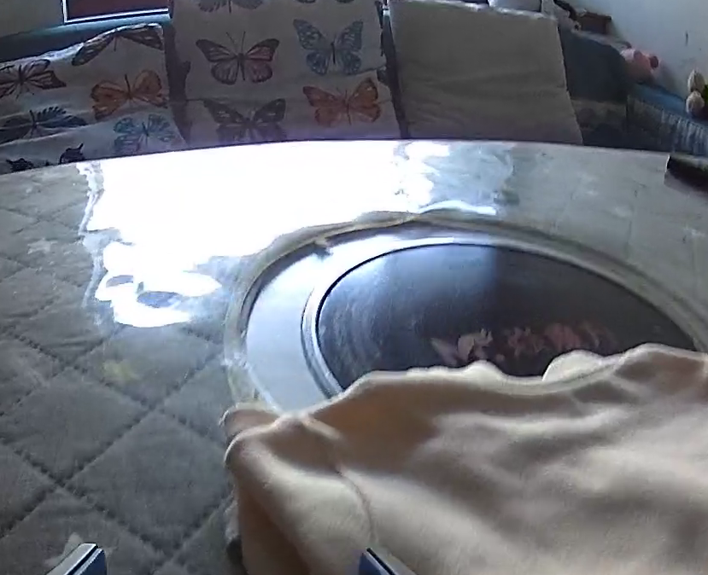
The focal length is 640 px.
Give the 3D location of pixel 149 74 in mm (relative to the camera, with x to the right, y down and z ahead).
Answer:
(-540, -614, 1641)

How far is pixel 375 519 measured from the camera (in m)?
0.183

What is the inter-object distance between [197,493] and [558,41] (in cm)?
215.0

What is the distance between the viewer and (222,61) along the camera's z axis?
5.556ft

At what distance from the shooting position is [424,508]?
0.191m

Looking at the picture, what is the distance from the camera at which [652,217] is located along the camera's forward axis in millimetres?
528

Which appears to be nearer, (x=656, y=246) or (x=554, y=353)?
(x=554, y=353)

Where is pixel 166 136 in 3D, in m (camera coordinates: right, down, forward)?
(-0.476, -0.409, 1.590)

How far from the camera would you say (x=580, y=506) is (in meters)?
0.198

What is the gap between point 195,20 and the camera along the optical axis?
5.449 ft

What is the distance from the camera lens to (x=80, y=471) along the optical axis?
0.217 meters

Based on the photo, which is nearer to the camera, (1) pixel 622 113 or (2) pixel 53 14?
(2) pixel 53 14

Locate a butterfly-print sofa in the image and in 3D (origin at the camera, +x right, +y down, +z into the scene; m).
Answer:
(229, 71), at (-0.326, -0.622, 1.702)

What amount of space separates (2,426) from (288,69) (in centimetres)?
164.9

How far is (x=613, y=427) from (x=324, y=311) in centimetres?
16.4

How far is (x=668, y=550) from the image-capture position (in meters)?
0.181

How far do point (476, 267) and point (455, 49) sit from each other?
1.672 metres

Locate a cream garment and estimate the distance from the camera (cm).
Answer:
(553, 479), 20.9 cm

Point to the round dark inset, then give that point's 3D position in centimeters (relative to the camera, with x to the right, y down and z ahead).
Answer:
(468, 318), at (6.3, 1.6, 34.7)

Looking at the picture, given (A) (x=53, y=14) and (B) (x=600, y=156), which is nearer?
(B) (x=600, y=156)
